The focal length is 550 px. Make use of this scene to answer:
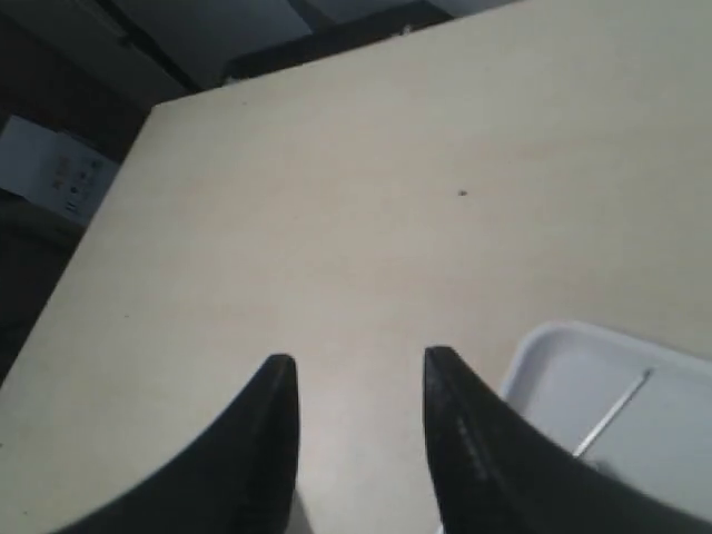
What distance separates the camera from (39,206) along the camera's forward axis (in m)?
1.405

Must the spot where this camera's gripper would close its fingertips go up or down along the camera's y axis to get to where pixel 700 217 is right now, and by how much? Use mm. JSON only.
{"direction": "up", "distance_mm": 50}

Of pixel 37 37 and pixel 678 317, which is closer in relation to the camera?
pixel 678 317

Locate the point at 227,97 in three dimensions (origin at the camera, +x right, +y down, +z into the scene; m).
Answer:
(-0.183, -0.211, 0.790)

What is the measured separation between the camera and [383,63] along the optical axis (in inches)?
23.86

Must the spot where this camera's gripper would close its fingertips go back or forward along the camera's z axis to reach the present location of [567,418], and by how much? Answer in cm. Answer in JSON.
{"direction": "forward", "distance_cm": 19.8}

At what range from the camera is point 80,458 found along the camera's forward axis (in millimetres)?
564

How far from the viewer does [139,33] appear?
0.832 m

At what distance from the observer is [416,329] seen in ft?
1.338

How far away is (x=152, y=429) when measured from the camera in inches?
20.55

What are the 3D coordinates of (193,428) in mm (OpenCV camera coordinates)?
(-144, 165, 493)

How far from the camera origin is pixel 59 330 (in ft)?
2.370

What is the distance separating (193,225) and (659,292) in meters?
0.509

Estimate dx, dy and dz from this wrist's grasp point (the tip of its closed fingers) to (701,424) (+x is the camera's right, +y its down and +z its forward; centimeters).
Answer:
(17.5, 5.8, 16.1)

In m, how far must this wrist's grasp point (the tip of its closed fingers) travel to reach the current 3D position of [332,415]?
0.310

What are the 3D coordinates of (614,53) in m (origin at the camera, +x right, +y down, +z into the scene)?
(0.202, -0.148, 0.430)

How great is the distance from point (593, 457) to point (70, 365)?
0.594 m

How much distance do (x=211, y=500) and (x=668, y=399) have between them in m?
0.297

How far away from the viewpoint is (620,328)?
12.88 inches

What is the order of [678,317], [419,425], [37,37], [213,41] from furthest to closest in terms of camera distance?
[37,37] > [213,41] > [419,425] > [678,317]

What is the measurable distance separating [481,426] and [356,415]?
1.092 feet

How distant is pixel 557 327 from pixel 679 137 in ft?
0.503

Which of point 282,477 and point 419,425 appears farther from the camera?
point 419,425

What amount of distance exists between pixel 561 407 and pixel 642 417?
43 millimetres

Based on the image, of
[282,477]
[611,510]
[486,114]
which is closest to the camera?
[611,510]

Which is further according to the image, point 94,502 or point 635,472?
point 94,502

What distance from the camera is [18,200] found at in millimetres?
1401
